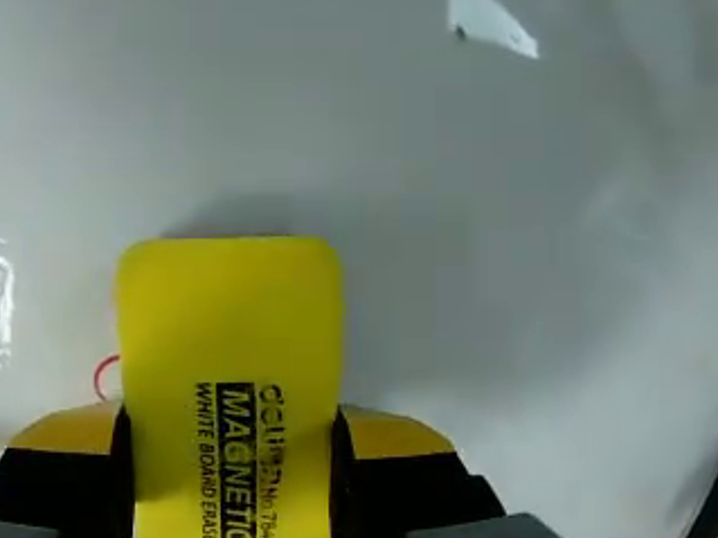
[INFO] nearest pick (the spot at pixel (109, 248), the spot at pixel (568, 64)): The spot at pixel (109, 248).
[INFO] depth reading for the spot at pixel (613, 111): 164mm.
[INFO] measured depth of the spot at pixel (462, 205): 147mm.
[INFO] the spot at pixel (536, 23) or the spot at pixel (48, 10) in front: The spot at pixel (48, 10).
